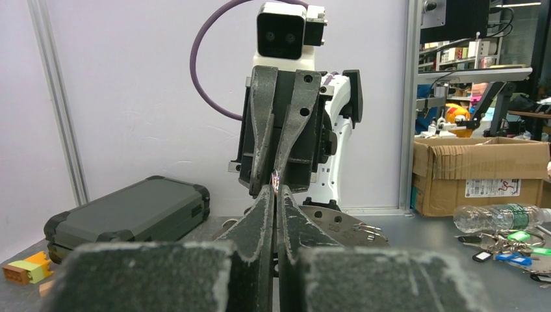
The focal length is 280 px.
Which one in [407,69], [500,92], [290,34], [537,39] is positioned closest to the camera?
[290,34]

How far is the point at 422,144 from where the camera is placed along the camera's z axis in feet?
2.45

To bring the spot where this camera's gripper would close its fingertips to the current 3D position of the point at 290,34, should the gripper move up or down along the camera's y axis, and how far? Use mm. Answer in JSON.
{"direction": "up", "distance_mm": 125}

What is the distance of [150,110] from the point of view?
839mm

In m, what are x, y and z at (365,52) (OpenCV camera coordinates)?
(0.228, -0.279, 0.745)

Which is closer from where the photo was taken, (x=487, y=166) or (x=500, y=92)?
(x=487, y=166)

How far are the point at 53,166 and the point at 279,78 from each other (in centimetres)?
90.7

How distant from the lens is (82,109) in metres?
0.86

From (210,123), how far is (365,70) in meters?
0.46

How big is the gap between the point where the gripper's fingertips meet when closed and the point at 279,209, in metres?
0.04

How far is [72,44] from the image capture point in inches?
31.97

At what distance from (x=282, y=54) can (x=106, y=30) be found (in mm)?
780

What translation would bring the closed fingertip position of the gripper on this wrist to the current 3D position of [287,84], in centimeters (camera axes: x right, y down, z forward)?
(0.9, -8.1, 9.3)

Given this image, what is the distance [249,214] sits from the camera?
0.342 ft

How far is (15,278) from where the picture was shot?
584 millimetres

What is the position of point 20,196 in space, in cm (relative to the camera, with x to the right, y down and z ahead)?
(-68.7, 10.5, 73.7)

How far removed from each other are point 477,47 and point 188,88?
3.99m

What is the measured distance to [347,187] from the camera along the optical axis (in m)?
0.84

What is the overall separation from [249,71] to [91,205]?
1.707 feet

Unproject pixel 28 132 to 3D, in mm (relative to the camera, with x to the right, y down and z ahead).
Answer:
(-689, -68, 763)

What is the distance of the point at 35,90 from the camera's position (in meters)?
0.79

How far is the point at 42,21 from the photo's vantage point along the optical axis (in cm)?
78.8

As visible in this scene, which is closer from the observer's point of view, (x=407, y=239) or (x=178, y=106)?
(x=407, y=239)

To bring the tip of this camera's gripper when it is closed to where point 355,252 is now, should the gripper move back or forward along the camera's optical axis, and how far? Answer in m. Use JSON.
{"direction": "back", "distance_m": 0.116}

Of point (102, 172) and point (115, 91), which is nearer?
point (115, 91)

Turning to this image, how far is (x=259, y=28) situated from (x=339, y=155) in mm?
354

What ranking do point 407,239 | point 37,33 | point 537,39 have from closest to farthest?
1. point 407,239
2. point 37,33
3. point 537,39
